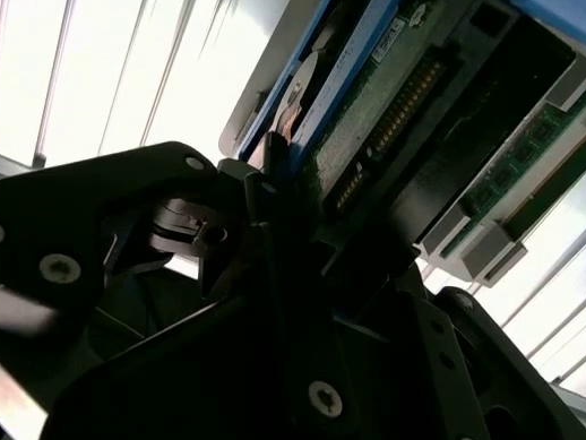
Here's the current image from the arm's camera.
Can you tell how much farther the camera is from point (131, 109) than from point (566, 51), in inches?
=> 7.3 inches
Let me know the depth of point (543, 352). In inches, please.
=> 14.5 inches
between point (363, 101) and point (156, 34) which is further from camera
=> point (156, 34)
Is point (515, 120) located more distant from the camera compared to point (364, 45)? Return a boolean.
=> false
How far off is point (363, 101) from point (364, 45), in inches?
=> 0.7 inches
